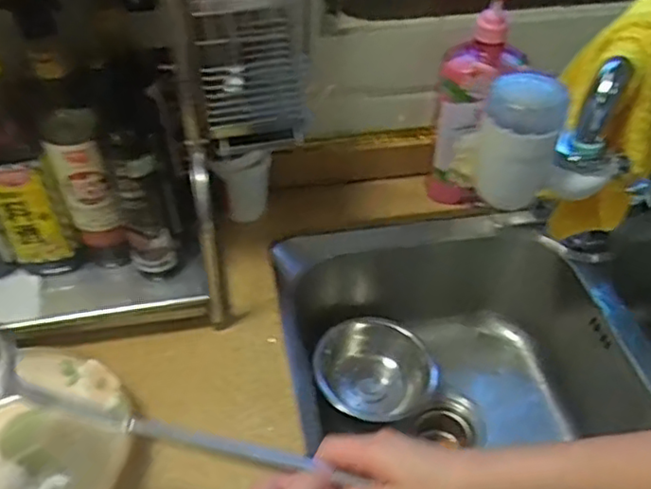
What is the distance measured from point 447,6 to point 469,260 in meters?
0.317

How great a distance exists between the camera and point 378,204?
33.42 inches

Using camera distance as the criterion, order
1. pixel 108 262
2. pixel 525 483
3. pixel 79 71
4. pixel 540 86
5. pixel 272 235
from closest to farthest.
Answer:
pixel 525 483 < pixel 540 86 < pixel 79 71 < pixel 108 262 < pixel 272 235

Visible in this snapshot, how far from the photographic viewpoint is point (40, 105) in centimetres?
59.0

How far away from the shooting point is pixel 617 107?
22.03 inches

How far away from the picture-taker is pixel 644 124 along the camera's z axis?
21.45 inches

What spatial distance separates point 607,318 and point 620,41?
0.341m

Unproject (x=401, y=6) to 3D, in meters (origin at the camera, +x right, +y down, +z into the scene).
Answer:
(0.093, -0.288, 0.800)

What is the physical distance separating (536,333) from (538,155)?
0.497 meters

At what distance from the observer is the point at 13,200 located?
0.619 meters

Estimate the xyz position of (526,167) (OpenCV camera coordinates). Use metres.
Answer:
(0.156, -0.059, 0.502)

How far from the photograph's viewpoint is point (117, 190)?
60.4cm

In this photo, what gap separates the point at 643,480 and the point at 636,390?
0.505 metres

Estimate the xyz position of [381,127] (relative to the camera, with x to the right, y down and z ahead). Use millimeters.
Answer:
(73, -150, 840)

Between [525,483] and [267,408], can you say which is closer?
[525,483]

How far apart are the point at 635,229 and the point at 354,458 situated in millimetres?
609

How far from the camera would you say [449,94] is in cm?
74.3

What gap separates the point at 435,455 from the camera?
1.405ft

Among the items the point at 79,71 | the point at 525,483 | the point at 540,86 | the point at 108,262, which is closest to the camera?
the point at 525,483

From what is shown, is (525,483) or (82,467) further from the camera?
(82,467)

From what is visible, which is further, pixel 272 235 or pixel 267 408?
pixel 272 235

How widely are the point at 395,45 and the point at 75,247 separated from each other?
0.426m

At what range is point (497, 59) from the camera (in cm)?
72.9
